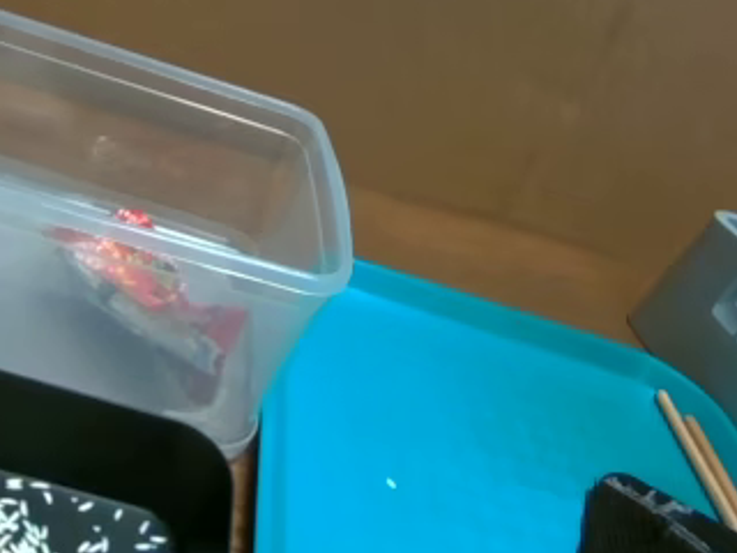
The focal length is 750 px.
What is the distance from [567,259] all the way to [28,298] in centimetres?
51.8

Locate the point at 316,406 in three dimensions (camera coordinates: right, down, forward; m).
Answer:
(-0.027, 0.065, 0.380)

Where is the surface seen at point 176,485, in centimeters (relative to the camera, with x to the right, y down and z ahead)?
(-7.2, 7.8, 27.5)

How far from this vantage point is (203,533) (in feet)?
0.870

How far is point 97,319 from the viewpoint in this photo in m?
0.269

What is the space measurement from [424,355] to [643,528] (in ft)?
1.210

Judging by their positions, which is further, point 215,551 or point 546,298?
point 546,298

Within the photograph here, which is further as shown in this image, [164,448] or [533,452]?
[533,452]

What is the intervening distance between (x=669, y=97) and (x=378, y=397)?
0.401 meters

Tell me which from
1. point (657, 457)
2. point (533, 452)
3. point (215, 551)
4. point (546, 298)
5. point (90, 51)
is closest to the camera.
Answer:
point (215, 551)

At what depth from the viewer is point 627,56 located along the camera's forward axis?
0.626 metres

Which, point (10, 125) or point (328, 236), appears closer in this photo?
point (328, 236)

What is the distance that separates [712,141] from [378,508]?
1.619 ft

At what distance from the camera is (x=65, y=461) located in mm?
269

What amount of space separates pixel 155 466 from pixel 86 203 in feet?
0.679

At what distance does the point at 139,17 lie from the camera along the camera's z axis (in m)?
0.540

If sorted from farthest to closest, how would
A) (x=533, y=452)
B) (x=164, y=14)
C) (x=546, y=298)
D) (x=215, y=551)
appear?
(x=546, y=298), (x=164, y=14), (x=533, y=452), (x=215, y=551)

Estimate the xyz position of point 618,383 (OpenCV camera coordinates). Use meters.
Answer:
(0.158, 0.069, 0.527)

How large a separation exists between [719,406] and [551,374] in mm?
110

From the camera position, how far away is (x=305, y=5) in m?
0.558

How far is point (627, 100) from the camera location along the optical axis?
649 mm

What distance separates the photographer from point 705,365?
553 millimetres

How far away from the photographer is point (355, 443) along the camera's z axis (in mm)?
370
